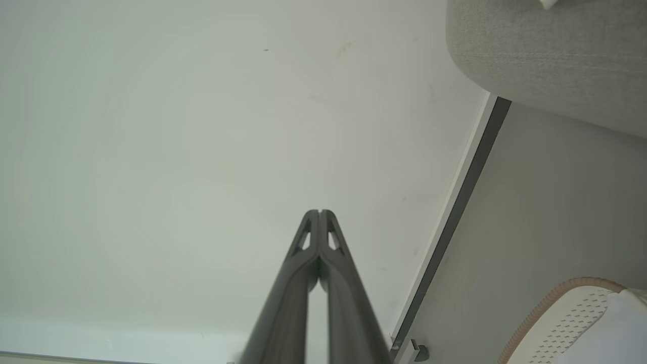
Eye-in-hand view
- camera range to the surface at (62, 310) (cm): 85.6
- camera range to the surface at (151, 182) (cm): 64.8
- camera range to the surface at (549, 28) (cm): 17.2
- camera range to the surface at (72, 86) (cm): 51.7
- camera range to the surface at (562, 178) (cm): 46.8
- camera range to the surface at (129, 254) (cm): 76.3
